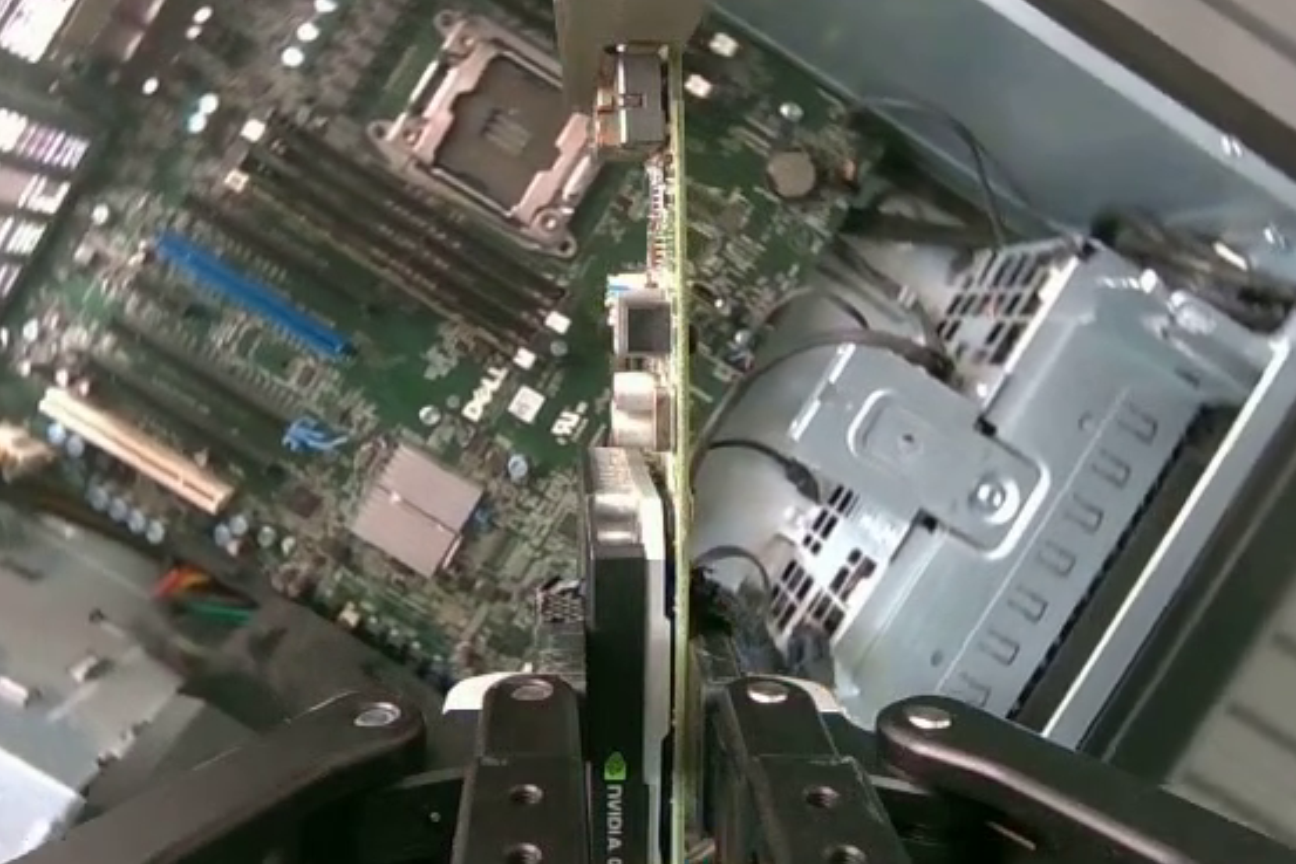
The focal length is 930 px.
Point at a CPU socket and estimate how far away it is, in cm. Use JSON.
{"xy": [483, 134], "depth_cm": 39.5}
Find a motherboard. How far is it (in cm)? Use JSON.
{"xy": [312, 345], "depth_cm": 39.3}
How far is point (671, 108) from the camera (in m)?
0.142
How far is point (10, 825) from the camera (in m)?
0.256
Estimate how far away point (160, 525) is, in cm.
39.4
